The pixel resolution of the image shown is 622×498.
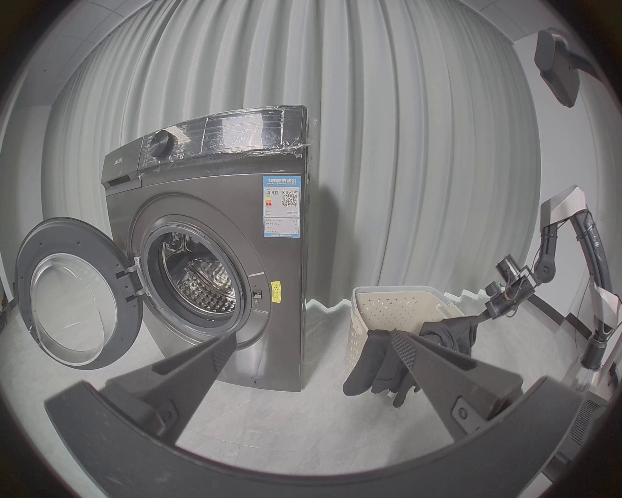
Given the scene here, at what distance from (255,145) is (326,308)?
3.215 feet

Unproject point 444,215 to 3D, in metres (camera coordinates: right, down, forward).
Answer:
(0.798, -0.198, 0.825)

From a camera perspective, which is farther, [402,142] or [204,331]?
[402,142]

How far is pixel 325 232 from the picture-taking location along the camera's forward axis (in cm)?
87.7

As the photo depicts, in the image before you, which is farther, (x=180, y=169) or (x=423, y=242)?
(x=423, y=242)

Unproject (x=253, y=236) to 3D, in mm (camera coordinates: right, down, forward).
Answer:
(-109, -24, 310)

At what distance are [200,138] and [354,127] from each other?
0.725 m

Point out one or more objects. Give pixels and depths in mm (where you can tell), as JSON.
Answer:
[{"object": "grey front-loading washing machine", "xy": [213, 258]}, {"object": "cream perforated plastic laundry basket", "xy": [392, 308], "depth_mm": 649}, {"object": "dark grey garment", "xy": [373, 359], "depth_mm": 377}]

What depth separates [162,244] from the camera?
40.1 centimetres

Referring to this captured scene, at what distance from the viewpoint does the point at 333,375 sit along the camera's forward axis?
0.593m

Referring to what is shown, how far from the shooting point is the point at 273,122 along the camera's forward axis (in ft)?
0.783

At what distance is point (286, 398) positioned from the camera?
492mm

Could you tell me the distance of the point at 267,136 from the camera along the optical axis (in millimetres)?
242

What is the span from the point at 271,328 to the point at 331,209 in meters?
0.624

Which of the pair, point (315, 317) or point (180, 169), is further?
point (315, 317)

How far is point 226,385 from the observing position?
505 mm

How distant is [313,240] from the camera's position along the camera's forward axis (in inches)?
35.19

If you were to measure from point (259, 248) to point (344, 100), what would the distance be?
0.812 meters
